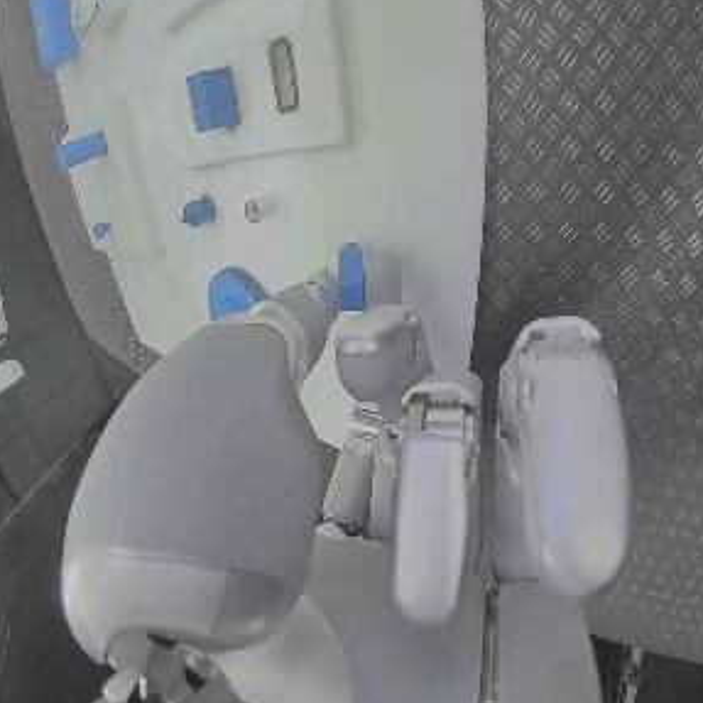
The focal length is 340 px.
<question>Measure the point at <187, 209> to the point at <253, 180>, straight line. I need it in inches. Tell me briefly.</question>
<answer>Roughly 2.0 inches in a straight line.</answer>
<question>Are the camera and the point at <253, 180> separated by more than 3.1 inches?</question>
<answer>yes</answer>
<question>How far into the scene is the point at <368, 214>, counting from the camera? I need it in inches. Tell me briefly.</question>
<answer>About 5.4 inches from the camera.</answer>
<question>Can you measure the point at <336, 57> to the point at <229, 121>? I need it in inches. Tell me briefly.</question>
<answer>Around 2.3 inches, point to point.</answer>
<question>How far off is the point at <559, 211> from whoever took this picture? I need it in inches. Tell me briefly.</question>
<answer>The camera is 4.1 inches from the point at <559, 211>.</answer>
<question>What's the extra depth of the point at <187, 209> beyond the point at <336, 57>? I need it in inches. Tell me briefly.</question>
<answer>2.8 inches farther.</answer>
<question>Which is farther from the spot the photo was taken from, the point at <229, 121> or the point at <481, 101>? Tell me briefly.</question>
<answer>The point at <229, 121> is deeper.</answer>
